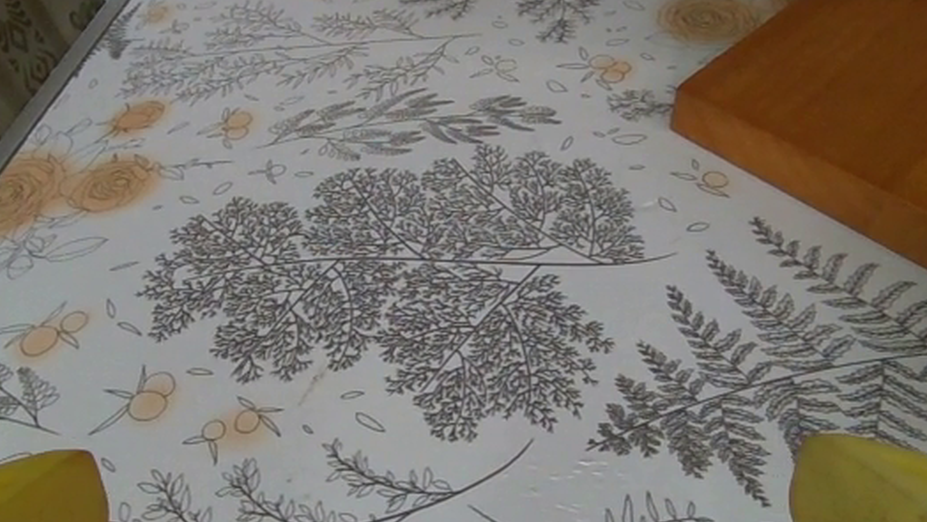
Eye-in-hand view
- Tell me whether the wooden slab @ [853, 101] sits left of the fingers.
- no
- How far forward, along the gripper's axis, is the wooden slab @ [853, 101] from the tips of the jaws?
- about 13.9cm
